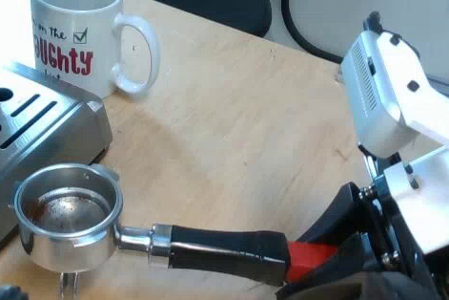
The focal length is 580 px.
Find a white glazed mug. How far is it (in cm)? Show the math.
Pixel: (77, 32)
Edge pixels: (32, 32), (154, 32)
Apparent size = 154 − 32 = 122 px
Actual size ≈ 10.8 cm
Distance from the camera = focal length × actual size ÷ apparent size = 580 × 10.8 ÷ 122 = 51.3 cm
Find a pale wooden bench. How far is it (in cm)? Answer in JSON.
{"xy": [247, 122], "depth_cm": 55.6}
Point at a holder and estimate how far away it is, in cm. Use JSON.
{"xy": [69, 227], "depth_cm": 34.7}
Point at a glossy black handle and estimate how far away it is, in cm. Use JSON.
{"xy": [224, 249], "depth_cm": 33.3}
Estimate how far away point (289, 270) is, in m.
0.339
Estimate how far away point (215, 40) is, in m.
0.657
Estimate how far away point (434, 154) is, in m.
0.300
